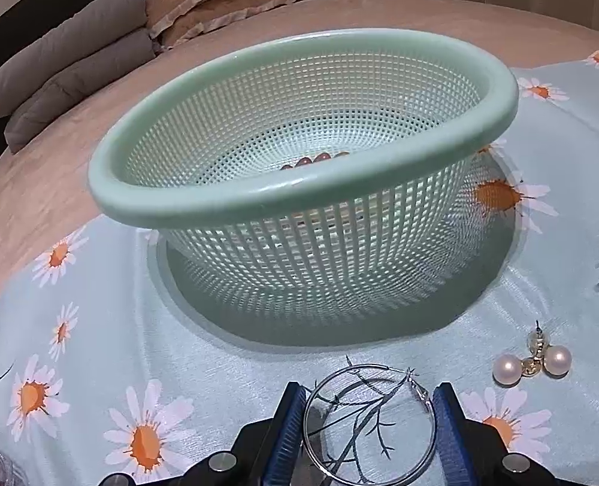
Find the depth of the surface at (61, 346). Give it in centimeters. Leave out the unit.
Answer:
18.9
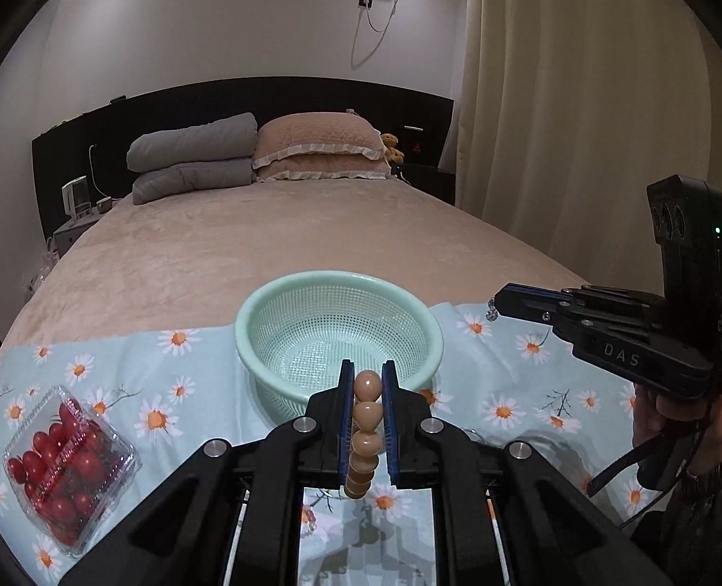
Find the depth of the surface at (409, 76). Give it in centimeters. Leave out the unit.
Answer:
157.2
